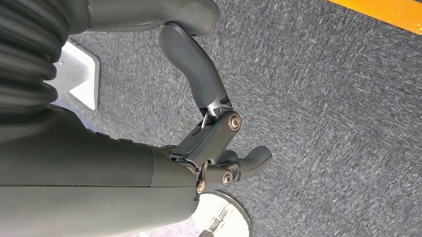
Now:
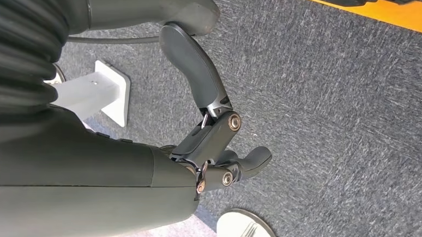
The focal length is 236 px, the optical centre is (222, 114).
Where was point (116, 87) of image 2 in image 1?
[85, 68]
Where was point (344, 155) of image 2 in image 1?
[312, 138]
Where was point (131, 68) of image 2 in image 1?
[100, 48]
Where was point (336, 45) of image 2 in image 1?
[307, 31]
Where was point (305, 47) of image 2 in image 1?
[278, 32]
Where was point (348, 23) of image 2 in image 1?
[319, 9]
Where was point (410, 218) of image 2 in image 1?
[367, 195]
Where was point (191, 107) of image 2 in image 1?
[164, 90]
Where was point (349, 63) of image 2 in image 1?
[319, 50]
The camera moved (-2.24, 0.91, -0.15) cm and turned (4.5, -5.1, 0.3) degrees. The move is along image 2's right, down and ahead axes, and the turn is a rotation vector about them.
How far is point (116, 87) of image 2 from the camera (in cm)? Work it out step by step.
Same point in image 1: (85, 68)
Lens distortion: small
Without the rotation = (85, 68) rotated by (-4.5, 5.1, -0.3) degrees = (113, 89)
Parallax in x = 113 - 116 = -3 px, too small to triangulate
Depth by eye: about 126.6 cm
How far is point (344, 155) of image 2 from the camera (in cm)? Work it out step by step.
Same point in image 1: (312, 138)
Lens distortion: small
Without the rotation = (312, 138) rotated by (-4.5, 5.1, -0.3) degrees = (338, 158)
Parallax in x = 338 - 344 = -6 px, too small to triangulate
Depth by eye: about 75.9 cm
